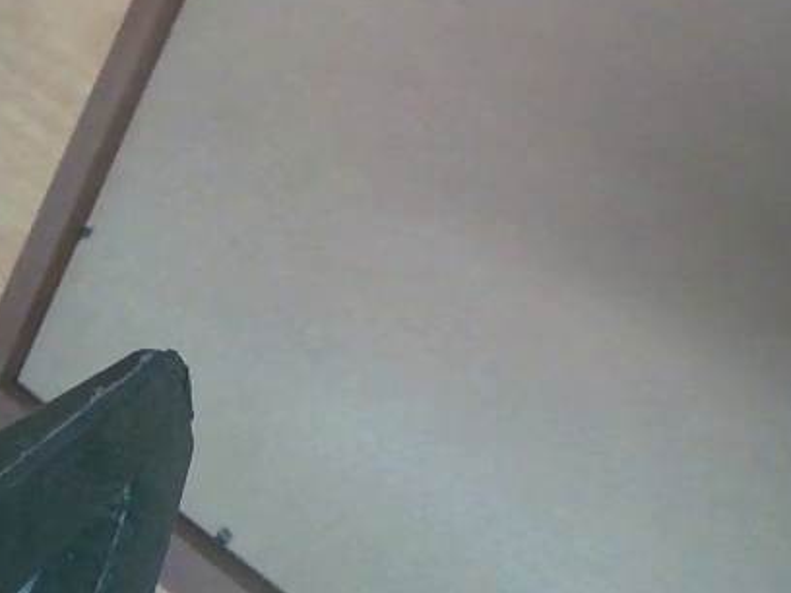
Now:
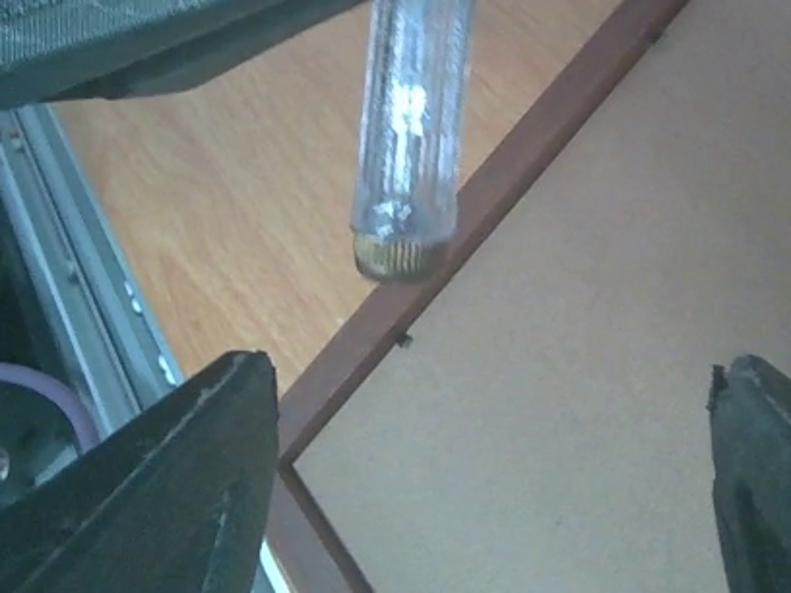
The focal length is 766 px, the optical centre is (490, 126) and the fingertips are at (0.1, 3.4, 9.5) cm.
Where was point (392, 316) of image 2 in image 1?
[65, 213]
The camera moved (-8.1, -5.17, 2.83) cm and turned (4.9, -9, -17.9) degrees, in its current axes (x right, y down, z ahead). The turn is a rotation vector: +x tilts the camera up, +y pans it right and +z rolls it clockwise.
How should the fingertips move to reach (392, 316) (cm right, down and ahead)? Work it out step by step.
In image 1: (65, 213)
Lens distortion: small
Corrected for the turn = (65, 213) rotated by (-4.9, 9, 17.9) degrees = (192, 162)
Parallax in x = 192 - 392 = -200 px
Pixels from centre = 192 - 490 = -298 px
Depth = (focal length · move right - pixels from centre · move ahead) / parallax = (766 · (-8.1) - (-298) · 2.83) / (-200) = (-6204.6 - (-843.34)) / (-200) = -5361.26 / (-200) = 26.8 cm
Right of the camera = (x - centre x) · depth / focal length = (392 - 490) · 26.8 / 766 = -3.4 cm
Down from the camera = (y - centre y) · depth / focal length = (316 - 126) · 26.8 / 766 = 6.6 cm
Offset = (right, down, depth) - fingertips = (-3.4, 6.6, 26.8) - (0.1, 3.4, 9.5) = (-3.5, 3.2, 17.3) cm
Between the fingers? no
